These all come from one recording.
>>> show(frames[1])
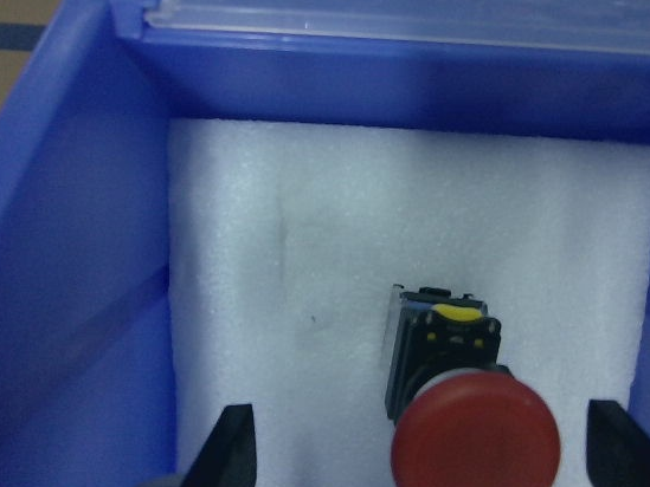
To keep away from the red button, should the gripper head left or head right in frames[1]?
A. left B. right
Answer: A. left
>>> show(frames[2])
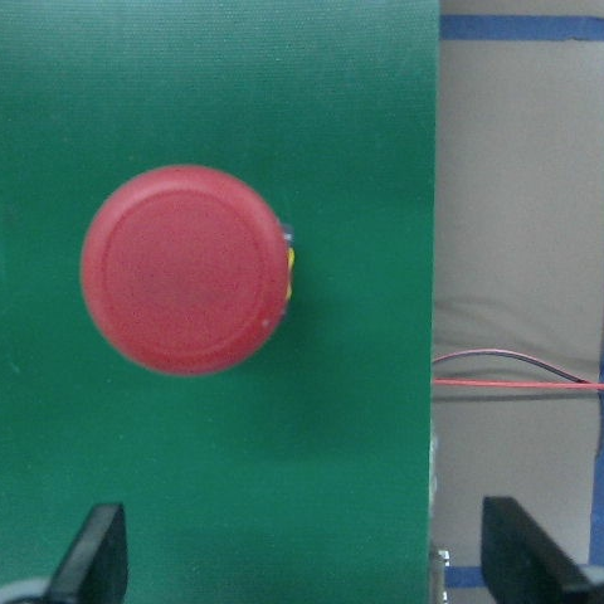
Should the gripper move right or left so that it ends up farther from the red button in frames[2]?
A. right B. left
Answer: A. right
